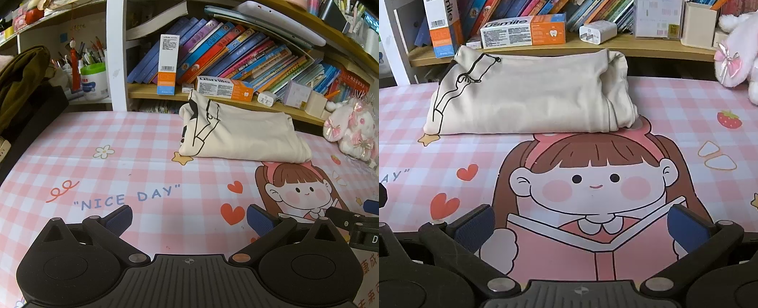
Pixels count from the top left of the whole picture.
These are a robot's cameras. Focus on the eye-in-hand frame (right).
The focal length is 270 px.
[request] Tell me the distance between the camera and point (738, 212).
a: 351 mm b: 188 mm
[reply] b
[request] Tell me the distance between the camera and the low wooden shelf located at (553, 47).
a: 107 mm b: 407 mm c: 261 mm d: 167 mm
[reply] b
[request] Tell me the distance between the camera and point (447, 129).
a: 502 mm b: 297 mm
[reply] b
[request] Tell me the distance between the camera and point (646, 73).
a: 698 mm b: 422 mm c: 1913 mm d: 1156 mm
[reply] b
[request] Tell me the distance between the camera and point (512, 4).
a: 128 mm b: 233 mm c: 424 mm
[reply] c
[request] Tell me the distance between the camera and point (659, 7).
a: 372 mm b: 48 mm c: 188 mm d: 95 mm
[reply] a
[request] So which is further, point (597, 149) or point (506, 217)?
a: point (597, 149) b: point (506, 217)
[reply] a
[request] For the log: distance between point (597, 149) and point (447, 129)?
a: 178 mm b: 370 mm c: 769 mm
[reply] a
